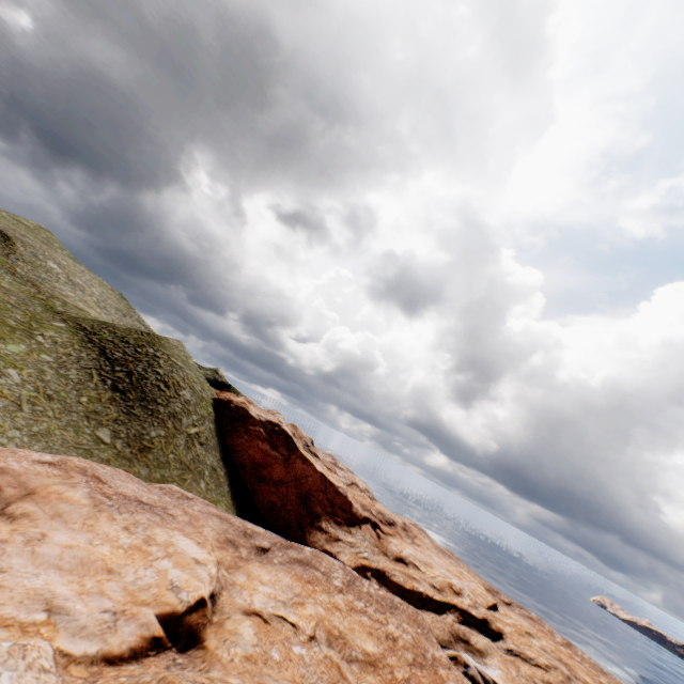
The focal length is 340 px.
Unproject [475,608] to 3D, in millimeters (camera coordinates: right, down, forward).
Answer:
(14711, 29482, 37812)

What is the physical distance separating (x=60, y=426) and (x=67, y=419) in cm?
115

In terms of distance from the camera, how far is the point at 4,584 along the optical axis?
13094 millimetres

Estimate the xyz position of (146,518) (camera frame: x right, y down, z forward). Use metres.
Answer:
(-11.99, 10.88, 21.03)

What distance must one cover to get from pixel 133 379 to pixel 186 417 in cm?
638

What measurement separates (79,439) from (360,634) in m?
24.1

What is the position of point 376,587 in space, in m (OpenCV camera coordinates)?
(2.83, 19.97, 27.84)

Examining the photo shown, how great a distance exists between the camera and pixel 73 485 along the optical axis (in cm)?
1983

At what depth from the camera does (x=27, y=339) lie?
97.7 feet

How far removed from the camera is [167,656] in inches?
558

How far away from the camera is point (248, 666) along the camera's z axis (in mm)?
16000

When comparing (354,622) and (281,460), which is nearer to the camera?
(354,622)

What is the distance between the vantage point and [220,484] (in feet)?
114

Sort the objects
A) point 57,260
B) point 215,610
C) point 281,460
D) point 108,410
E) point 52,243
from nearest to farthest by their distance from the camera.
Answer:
point 215,610 → point 108,410 → point 281,460 → point 57,260 → point 52,243

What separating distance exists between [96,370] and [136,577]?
22176 mm

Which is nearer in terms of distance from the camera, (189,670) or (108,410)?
(189,670)

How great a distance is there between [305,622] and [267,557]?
5.48 metres

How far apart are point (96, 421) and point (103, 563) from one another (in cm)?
1541

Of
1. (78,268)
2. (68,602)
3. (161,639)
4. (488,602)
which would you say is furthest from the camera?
(78,268)

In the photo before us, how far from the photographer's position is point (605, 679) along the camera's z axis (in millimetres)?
47500

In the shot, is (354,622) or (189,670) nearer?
(189,670)

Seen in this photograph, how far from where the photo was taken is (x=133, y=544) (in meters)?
18.4

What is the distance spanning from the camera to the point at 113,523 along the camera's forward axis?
19.1 metres
